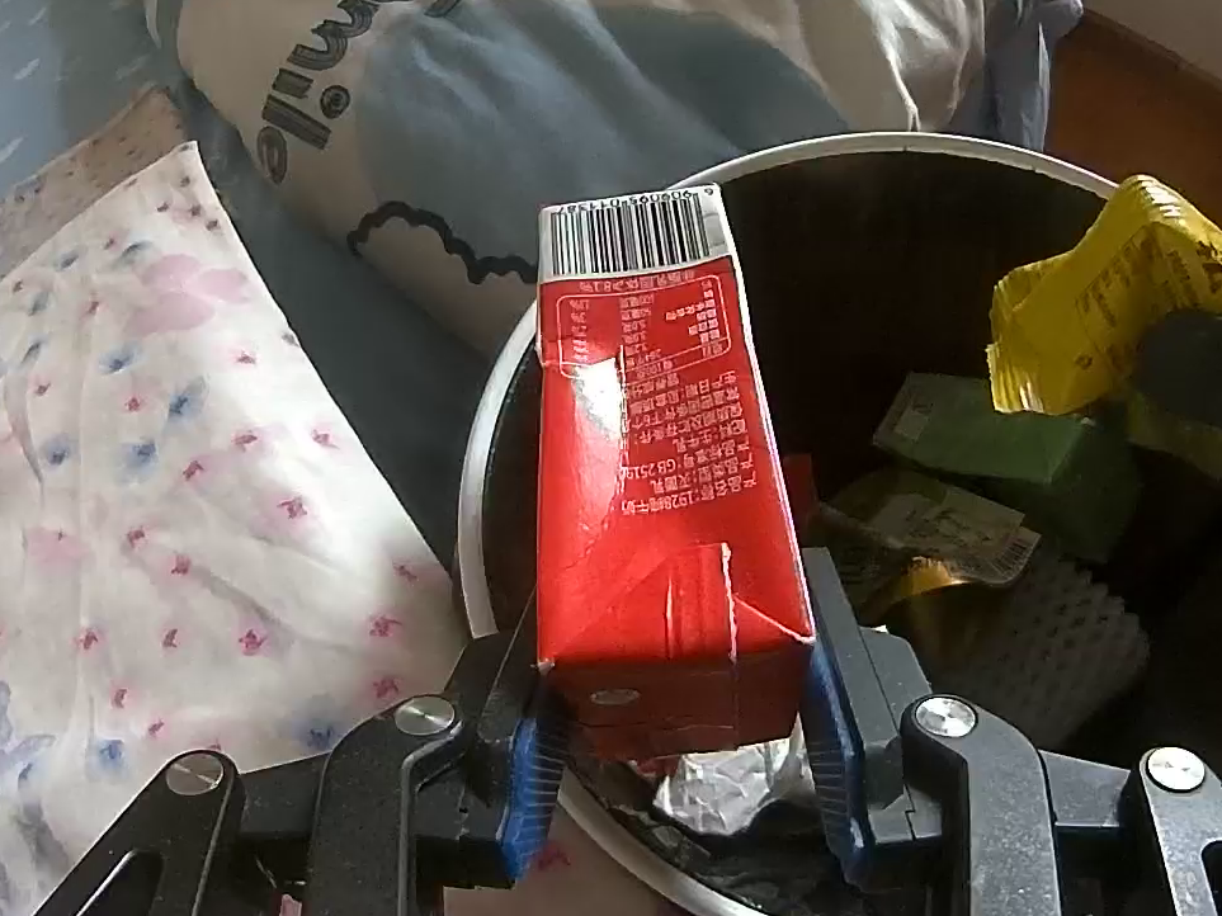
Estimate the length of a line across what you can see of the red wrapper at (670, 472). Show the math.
True span ≈ 3.0 cm
Edges: (538, 491), (776, 458)
Span in pixels = √((776 - 538)² + (491 - 458)²) = 240 px
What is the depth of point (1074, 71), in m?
1.28
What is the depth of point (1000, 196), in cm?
20.9
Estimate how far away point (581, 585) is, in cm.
8.7
